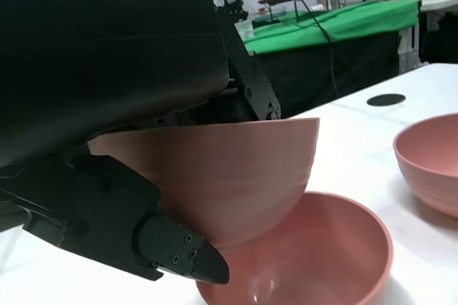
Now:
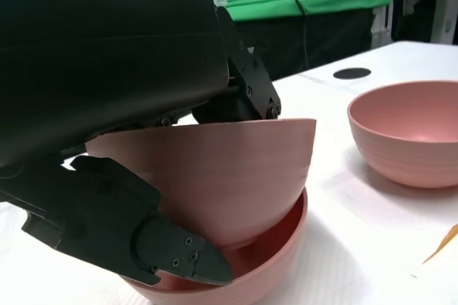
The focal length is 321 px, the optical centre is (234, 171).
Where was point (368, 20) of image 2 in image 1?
[394, 42]
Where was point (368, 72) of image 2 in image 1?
[403, 97]
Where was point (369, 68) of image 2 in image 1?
[403, 93]
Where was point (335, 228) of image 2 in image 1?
hidden
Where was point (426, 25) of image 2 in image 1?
[454, 41]
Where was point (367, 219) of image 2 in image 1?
[422, 254]
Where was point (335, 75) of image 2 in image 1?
[368, 102]
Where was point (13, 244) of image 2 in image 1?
[76, 282]
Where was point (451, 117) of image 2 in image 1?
out of view
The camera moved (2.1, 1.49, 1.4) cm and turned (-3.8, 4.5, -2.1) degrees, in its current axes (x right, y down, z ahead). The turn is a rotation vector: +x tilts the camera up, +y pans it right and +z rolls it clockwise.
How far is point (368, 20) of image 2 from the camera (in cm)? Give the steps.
Same point in image 1: (394, 42)
Lens distortion: small
With the camera's turn undone = (394, 42) rotated by (3.8, -4.5, 2.1) degrees = (373, 27)
Shift in y = 27 - 20 = 7 px, too small to triangulate
Depth ≈ 93.8 cm
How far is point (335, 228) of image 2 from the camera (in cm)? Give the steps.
Same point in image 1: hidden, so can't triangulate
Depth ≈ 23.5 cm
